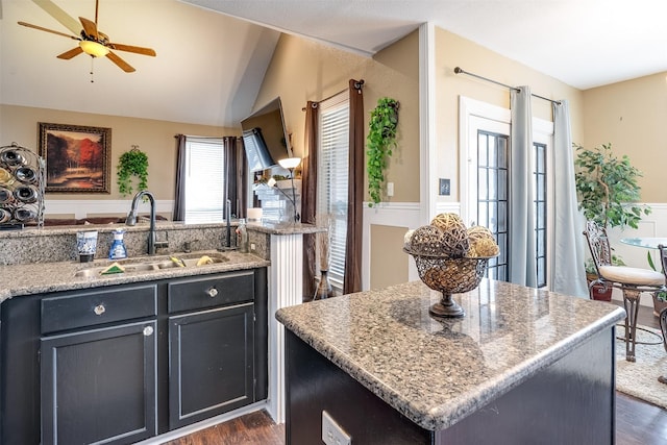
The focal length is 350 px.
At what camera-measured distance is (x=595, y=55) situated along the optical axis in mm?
3285

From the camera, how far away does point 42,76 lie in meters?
4.94

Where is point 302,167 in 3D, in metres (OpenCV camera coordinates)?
(-0.36, -0.65, 4.06)

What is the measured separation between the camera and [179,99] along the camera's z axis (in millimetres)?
5867

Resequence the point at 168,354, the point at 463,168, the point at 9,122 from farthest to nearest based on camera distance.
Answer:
1. the point at 9,122
2. the point at 463,168
3. the point at 168,354

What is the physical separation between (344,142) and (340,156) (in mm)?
159

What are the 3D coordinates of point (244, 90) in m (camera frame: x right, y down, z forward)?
(-1.52, -2.26, 5.91)

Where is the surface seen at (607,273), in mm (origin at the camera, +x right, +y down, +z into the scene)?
(2210, 413, 2795)

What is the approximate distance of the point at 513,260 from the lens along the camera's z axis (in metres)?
3.21

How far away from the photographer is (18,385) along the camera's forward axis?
149 centimetres

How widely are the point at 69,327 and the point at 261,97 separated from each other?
16.3 feet

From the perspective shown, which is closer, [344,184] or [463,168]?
[463,168]

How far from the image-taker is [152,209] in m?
2.14

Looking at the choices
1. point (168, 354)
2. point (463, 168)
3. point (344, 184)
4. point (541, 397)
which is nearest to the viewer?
point (541, 397)

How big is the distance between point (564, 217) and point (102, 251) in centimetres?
423

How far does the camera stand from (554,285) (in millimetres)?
3775

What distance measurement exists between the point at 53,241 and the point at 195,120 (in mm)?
4968

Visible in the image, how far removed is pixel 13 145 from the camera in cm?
191

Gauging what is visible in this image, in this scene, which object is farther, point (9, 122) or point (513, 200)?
point (9, 122)

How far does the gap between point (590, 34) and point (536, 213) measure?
168cm

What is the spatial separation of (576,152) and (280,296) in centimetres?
413

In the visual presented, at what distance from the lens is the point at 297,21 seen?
2.52 meters

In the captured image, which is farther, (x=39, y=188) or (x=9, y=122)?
(x=9, y=122)
